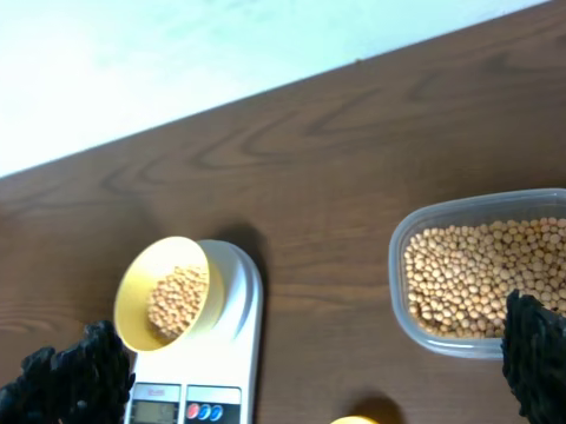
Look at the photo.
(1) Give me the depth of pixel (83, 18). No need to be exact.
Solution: about 50 cm
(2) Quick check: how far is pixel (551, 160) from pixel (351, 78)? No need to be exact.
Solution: about 27 cm
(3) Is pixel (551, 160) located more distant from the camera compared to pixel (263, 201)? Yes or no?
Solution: no
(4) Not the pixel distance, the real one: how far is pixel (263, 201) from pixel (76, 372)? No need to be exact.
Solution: about 42 cm
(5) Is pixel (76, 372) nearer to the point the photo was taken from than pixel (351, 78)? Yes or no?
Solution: yes
